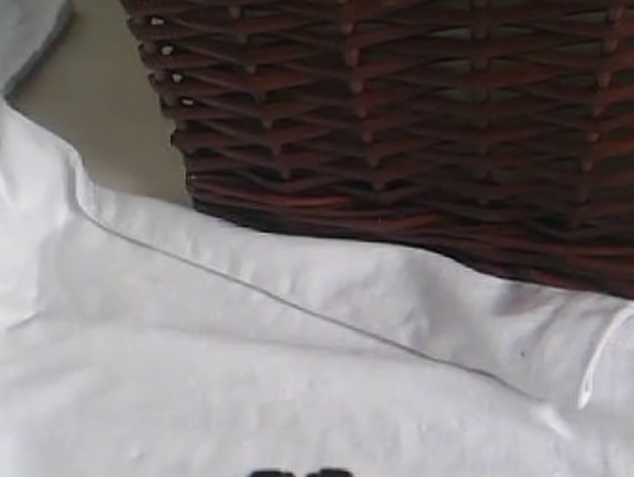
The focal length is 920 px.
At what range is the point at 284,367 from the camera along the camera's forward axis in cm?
38.8

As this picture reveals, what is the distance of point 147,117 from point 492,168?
0.233 meters

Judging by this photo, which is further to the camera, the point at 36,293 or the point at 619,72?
the point at 36,293

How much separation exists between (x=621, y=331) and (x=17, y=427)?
0.831 feet

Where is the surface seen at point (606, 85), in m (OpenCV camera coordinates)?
(0.092, -0.048, 0.301)

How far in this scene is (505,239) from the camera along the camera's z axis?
0.375m

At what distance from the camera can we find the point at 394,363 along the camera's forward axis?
0.385m

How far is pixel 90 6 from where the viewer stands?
1.932ft

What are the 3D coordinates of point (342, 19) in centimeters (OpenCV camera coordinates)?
(0.8, -7.3, 31.2)

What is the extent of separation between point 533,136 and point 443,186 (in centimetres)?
4.7

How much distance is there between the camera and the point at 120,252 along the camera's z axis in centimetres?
44.7

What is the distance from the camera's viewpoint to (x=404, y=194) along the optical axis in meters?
0.377

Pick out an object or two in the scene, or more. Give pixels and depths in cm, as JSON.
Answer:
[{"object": "shirt", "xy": [169, 355], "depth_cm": 40.0}]

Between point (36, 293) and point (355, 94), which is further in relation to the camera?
point (36, 293)

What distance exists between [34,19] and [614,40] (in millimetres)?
406

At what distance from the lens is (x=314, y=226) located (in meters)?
0.410

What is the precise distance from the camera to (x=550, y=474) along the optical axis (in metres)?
0.346
